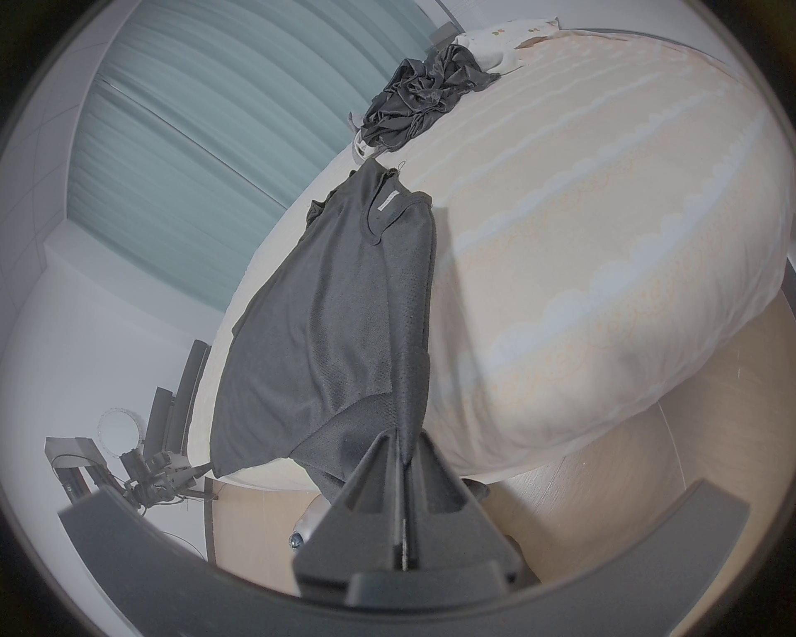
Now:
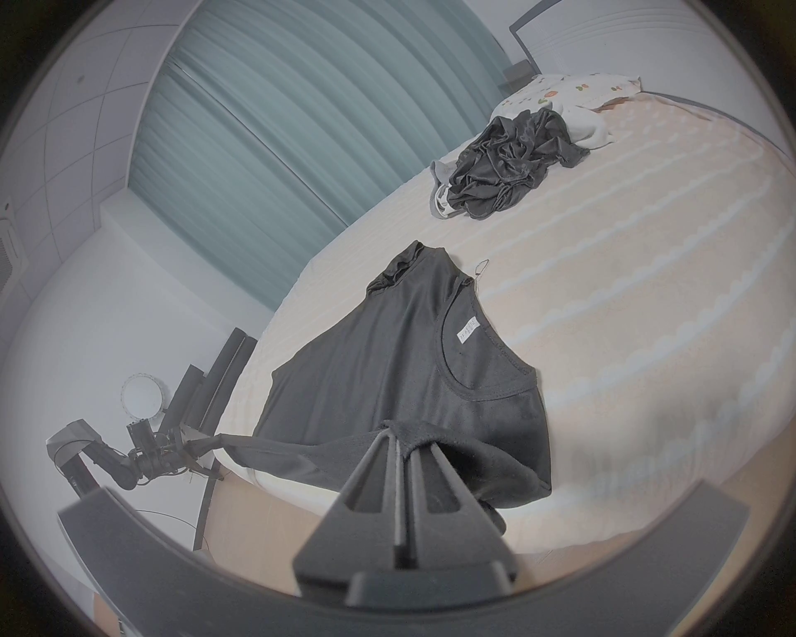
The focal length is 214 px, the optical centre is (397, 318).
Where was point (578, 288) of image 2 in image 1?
[482, 155]
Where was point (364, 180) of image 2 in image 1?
[300, 161]
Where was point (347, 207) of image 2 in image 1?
[287, 192]
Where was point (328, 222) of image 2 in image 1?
[269, 210]
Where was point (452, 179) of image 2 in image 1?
[365, 119]
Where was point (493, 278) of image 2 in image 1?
[404, 181]
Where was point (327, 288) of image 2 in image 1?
[268, 263]
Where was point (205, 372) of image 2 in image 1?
[174, 392]
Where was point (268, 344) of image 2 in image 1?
[222, 338]
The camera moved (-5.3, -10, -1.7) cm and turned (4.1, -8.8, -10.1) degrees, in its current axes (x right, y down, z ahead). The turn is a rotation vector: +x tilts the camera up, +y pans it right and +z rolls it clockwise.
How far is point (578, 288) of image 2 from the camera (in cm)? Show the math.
In image 1: (482, 155)
Lens distortion: too large to triangulate
Estimated depth: about 18.6 cm
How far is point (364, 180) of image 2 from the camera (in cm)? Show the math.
In image 1: (300, 161)
Lens distortion: too large to triangulate
Estimated depth: about 145.4 cm
